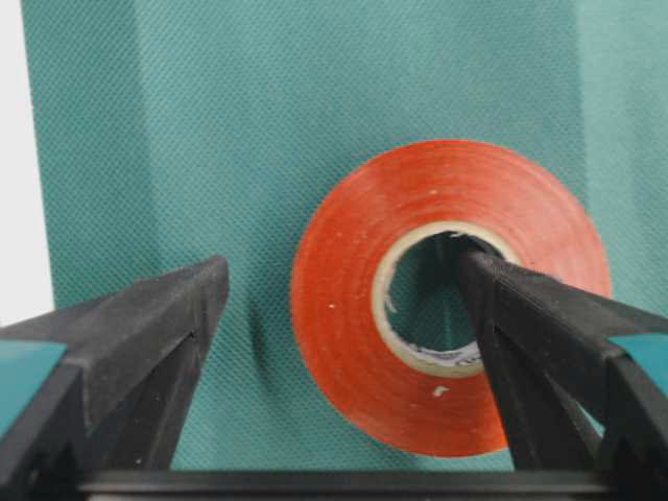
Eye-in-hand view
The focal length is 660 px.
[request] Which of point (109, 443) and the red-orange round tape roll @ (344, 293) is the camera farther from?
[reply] the red-orange round tape roll @ (344, 293)
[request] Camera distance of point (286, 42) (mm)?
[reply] around 172 mm
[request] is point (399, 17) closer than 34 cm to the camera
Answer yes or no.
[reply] yes
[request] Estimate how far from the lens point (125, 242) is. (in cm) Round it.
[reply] around 17 cm
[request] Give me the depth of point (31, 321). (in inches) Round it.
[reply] around 4 in
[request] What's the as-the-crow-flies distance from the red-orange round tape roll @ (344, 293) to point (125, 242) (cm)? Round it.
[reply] around 6 cm
